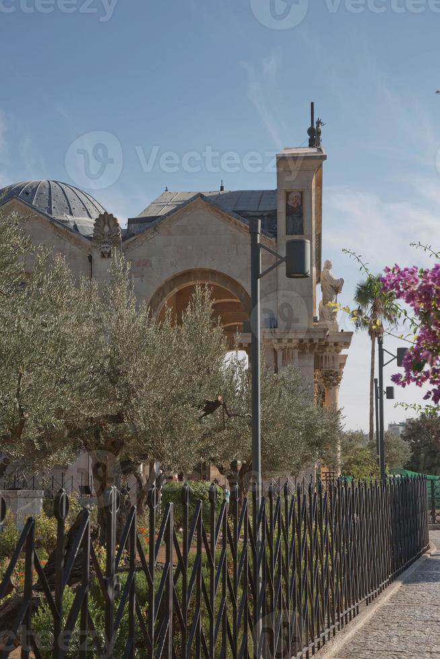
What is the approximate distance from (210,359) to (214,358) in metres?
0.22

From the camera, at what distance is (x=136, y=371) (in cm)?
1446

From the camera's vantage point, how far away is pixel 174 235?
3566 cm

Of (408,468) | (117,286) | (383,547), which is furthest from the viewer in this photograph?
(408,468)

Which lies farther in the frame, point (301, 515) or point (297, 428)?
point (297, 428)

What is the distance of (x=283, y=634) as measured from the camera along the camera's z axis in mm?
7453

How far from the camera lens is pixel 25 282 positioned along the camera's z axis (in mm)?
11898

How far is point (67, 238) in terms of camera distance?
35.5 meters

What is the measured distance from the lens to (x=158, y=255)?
3566 centimetres

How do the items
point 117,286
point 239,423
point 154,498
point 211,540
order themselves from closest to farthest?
point 154,498 → point 211,540 → point 117,286 → point 239,423

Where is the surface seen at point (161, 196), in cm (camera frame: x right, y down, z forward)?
(-405, -924, 5362)

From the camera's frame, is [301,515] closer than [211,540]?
No

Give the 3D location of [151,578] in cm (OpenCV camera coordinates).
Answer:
(-42, 152, 469)

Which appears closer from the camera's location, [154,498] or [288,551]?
[154,498]

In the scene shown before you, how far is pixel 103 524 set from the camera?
47.4ft

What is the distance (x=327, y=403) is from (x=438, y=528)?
865cm

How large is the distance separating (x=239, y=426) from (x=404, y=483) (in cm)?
558

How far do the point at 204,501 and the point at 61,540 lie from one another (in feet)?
57.2

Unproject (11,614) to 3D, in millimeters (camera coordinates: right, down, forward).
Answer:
(-1799, 2459, 6641)

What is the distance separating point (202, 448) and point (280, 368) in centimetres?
1351

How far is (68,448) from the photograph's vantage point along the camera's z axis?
56.6 feet

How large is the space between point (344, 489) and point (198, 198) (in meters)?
26.9

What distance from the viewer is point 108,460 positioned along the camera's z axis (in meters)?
16.0
